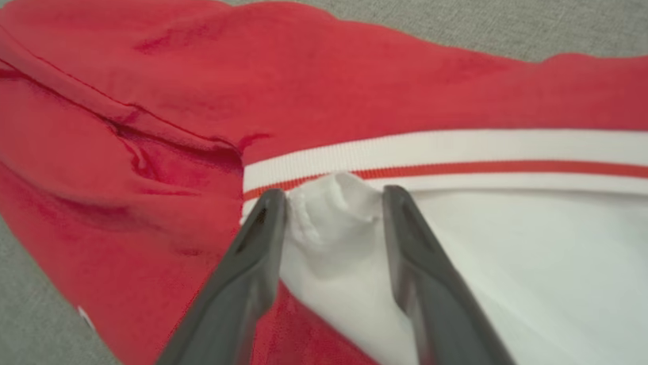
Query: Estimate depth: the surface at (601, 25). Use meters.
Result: 0.160 m
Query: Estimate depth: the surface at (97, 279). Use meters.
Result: 0.149 m
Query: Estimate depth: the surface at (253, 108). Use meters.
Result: 0.157 m
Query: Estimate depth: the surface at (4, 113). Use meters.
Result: 0.198 m
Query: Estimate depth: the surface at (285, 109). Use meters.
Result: 0.153 m
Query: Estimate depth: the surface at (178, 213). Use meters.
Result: 0.140 m
